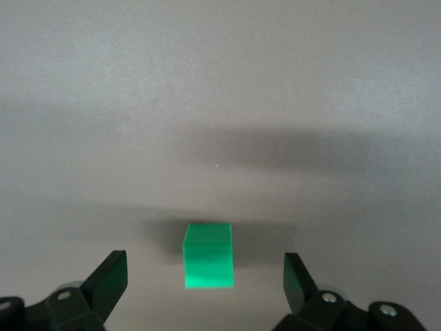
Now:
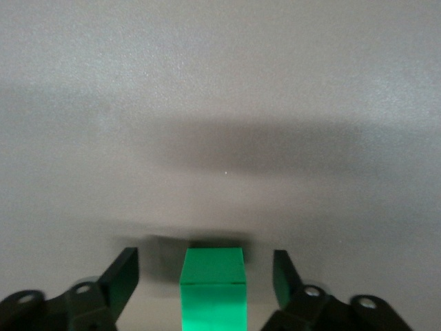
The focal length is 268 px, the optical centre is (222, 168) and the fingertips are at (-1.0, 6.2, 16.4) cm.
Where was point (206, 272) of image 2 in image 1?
[202, 239]
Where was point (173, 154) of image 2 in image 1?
[178, 152]
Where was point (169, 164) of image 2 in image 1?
[174, 160]
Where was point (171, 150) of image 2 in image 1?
[176, 149]
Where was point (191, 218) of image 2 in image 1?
[192, 202]
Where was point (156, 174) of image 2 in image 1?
[164, 167]
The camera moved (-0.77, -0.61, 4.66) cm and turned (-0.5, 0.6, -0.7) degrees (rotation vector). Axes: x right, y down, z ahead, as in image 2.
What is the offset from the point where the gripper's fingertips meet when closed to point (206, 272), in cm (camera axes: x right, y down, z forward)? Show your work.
Match in image 1: (202, 239)
Lens distortion: small
With the camera's turn undone = (202, 239) rotated by (0.5, -0.6, 0.7) degrees = (198, 236)
Disparity in y = 236 - 272 = -36 px
Pixels from centre = 236 - 168 = 68 px
Depth = (focal length × move down - pixels from centre × move ahead) / disparity = (268 × (-0.61) - 68 × 4.66) / (-36) = (-163.48 - 316.88) / (-36) = -480.36 / (-36) = 13.3 cm
Right of the camera = (x - centre x) × depth / focal length = (206 - 222) × 13.3 / 268 = -0.8 cm
Down from the camera = (y - centre y) × depth / focal length = (272 - 168) × 13.3 / 268 = 5.2 cm
From the fingertips = (right, down, depth) - fingertips = (-0.8, 5.2, 13.3) - (-1.0, 6.2, 16.4) = (0.2, -1.0, -3.1) cm
Between the fingers? maybe
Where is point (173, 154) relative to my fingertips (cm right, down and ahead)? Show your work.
Match in image 1: (178, 152)
Lens distortion: small
With the camera's turn undone = (178, 152) rotated by (0.5, -0.6, 0.7) degrees = (175, 149)
Disparity in y = 149 - 154 = -5 px, too small to triangulate
Estimated depth ≈ 14.7 cm
Right of the camera = (x - centre x) × depth / focal length = (173 - 222) × 14.7 / 268 = -2.7 cm
Down from the camera = (y - centre y) × depth / focal length = (154 - 168) × 14.7 / 268 = -0.8 cm
From the fingertips = (right, down, depth) - fingertips = (-2.7, -0.8, 14.7) - (-1.0, 6.2, 16.4) = (-1.7, -7.0, -1.7) cm
Between the fingers? no
